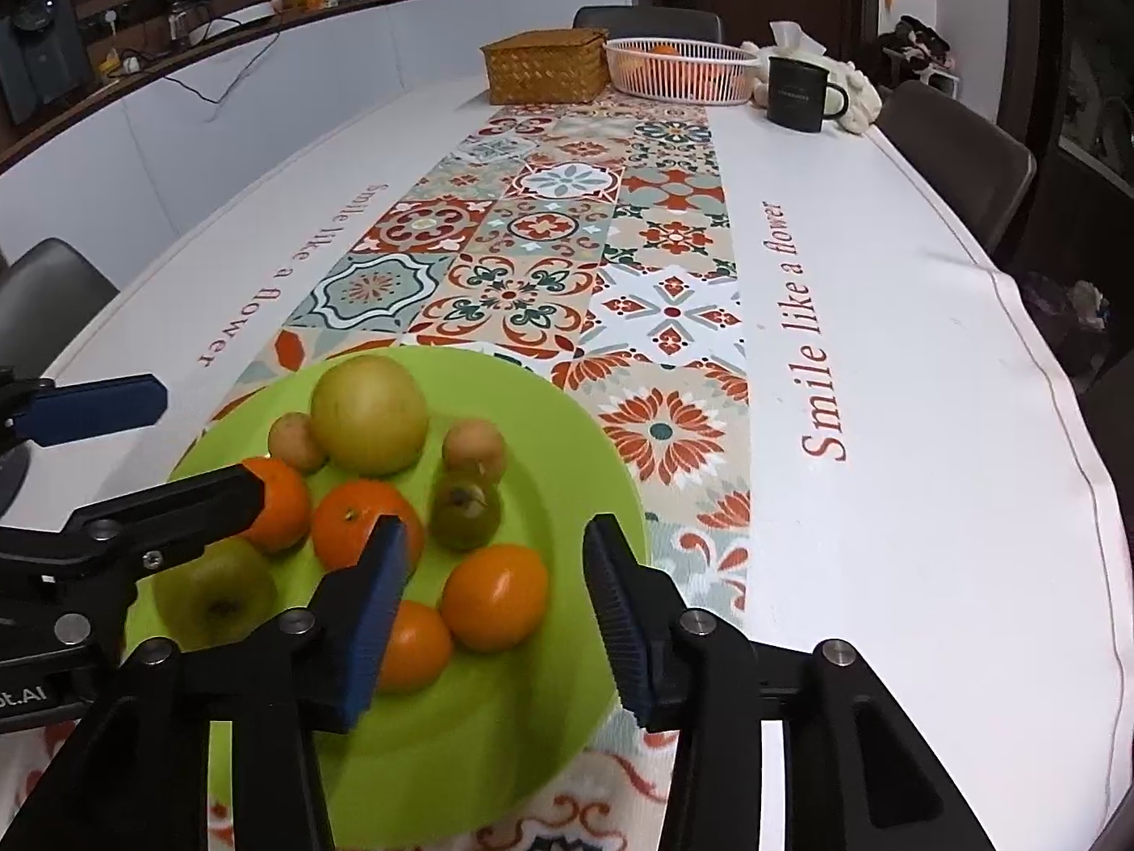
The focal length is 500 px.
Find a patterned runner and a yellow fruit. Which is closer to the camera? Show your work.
Patterned runner: at (567, 244), depth: about 33.7 cm
Yellow fruit: at (369, 415), depth: about 19.2 cm
Comparison: 19.2 < 33.7
Closer to the camera: yellow fruit
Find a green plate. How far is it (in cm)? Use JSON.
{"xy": [437, 761], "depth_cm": 12.1}
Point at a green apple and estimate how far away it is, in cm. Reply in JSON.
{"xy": [216, 597], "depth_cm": 13.7}
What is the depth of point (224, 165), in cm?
99.9
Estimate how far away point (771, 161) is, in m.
0.43
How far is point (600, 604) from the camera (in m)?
0.10
